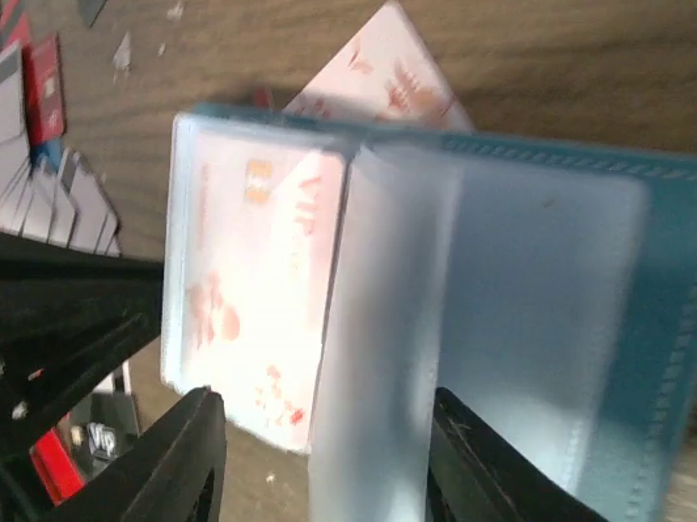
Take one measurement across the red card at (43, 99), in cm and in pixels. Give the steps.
True size ≈ 5.5 cm
Edges: (39, 42), (47, 141)
Size in the image = √((47 - 39)² + (141 - 42)²) = 99 px
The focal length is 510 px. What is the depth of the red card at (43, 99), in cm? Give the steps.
Distance = focal length · true size / size in the image = 510 · 5.5 / 99 = 28.3 cm
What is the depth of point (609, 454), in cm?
10.7
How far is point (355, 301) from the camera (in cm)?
13.0
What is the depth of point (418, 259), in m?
0.122
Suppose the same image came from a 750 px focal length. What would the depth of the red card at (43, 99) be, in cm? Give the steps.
Distance = focal length · true size / size in the image = 750 · 5.5 / 99 = 41.7 cm
